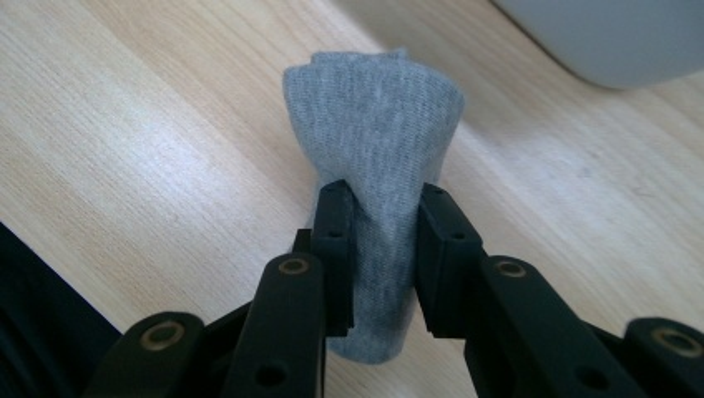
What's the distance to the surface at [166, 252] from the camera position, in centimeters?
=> 15
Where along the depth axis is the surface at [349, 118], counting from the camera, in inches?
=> 3
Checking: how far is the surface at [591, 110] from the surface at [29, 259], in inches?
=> 10
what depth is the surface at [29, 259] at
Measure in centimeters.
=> 16
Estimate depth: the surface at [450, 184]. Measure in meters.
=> 0.15
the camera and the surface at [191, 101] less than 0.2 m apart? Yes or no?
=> Yes
